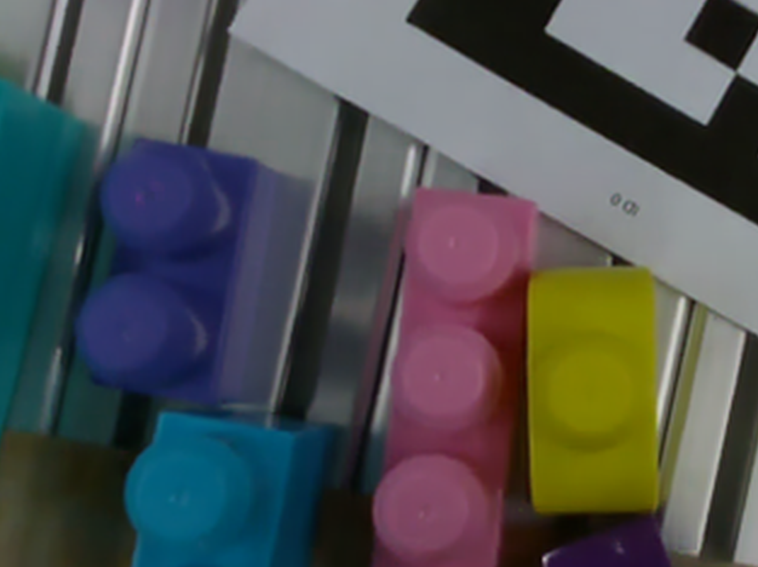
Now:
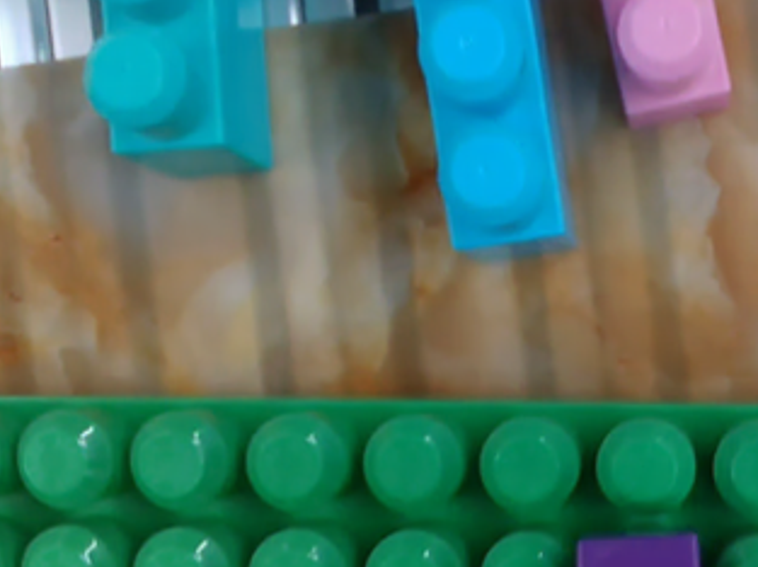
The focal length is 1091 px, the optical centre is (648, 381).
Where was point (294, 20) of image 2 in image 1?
[43, 427]
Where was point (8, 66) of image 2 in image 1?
out of view
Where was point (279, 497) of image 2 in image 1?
out of view
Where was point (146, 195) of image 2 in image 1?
out of view
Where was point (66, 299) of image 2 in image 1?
out of view
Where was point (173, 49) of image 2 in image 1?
out of view
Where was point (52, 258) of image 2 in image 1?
out of view
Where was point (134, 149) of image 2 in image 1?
out of view
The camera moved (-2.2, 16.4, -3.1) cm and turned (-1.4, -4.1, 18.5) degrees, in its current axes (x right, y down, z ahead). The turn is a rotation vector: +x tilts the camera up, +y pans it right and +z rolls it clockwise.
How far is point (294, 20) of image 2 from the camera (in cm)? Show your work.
Match in image 1: (43, 427)
Lens distortion: small
With the camera's turn undone = (43, 427) rotated by (1.4, 4.1, -18.5) degrees = (181, 570)
Parallax in y = 570 - 20 = 550 px
Pixels from centre = 570 - 381 = 189 px
Depth = (focal length * move down - pixels from centre * move ahead) / parallax = (1091 * 16.4 - 189 * (-3.1)) / 550 = (17892.4 - (-585.9)) / 550 = 18478.3 / 550 = 33.6 cm
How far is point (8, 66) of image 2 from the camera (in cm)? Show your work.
Match in image 1: out of view, so can't triangulate
Depth by eye: about 34.0 cm
